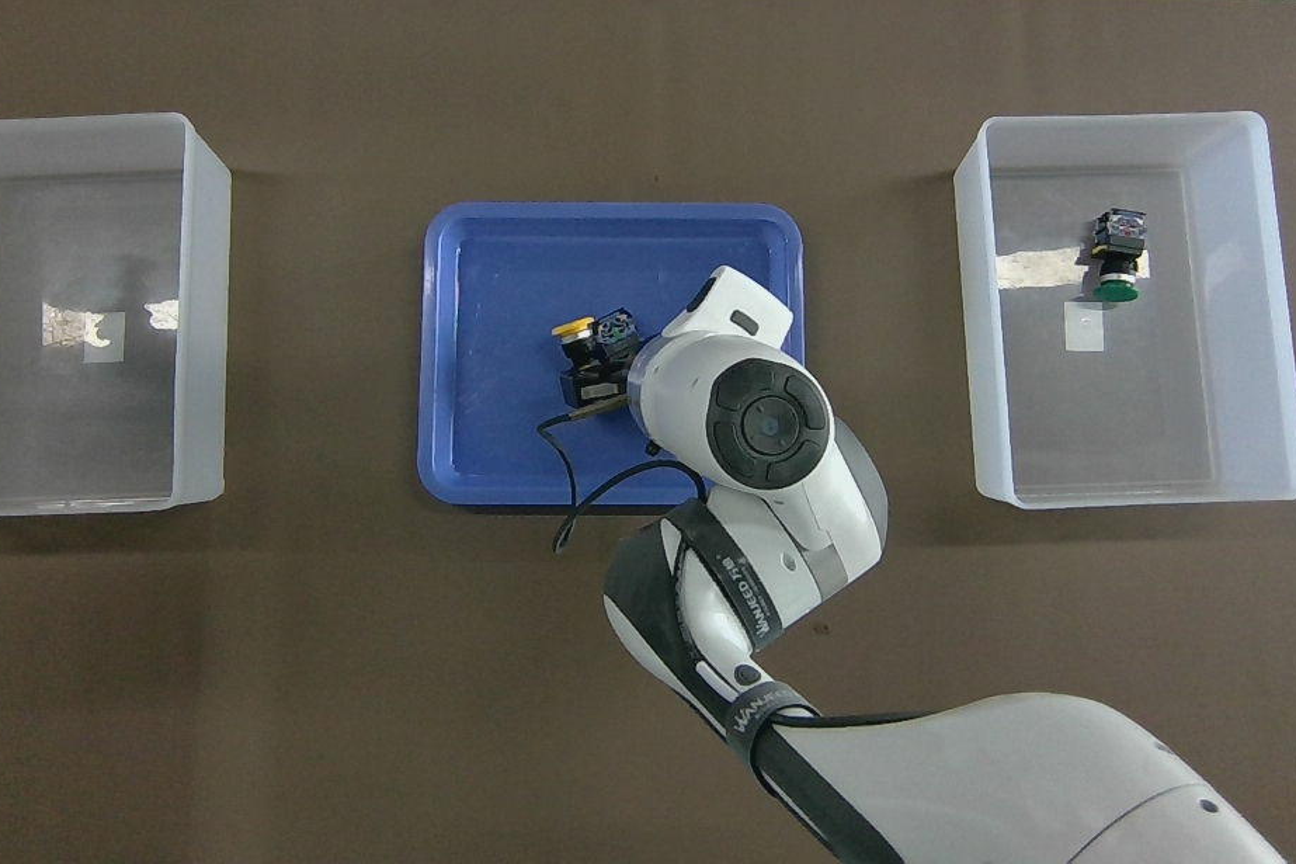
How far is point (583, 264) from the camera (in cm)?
88.9
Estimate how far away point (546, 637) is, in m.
0.848
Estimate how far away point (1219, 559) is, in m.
0.860
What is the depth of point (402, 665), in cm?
84.5
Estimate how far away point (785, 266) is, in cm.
87.1
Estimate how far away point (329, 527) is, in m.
0.856
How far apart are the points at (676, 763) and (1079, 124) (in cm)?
68.1
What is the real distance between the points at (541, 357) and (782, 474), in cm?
40.2
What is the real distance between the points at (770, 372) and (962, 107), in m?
0.522
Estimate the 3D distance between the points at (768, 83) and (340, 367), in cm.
48.3
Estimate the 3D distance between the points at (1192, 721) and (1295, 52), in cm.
63.6
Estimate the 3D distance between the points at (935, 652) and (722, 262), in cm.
39.8
